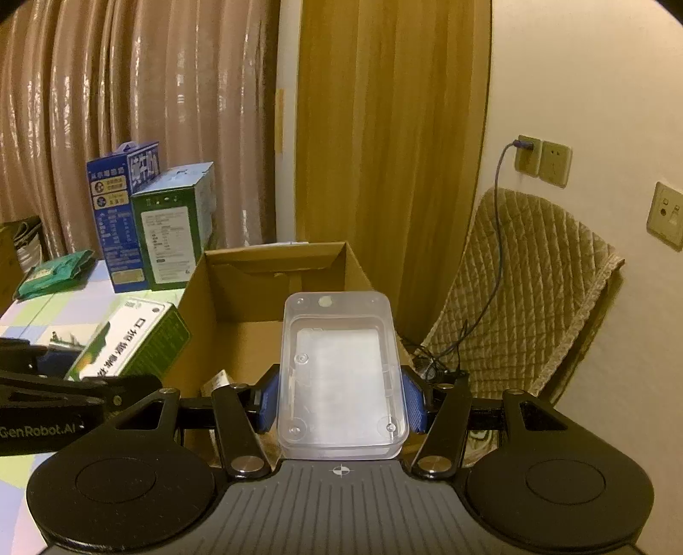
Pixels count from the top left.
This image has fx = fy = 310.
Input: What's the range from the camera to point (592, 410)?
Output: 47.5 cm.
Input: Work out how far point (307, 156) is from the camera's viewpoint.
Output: 67.9 cm.
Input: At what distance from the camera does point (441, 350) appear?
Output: 87.3 cm.
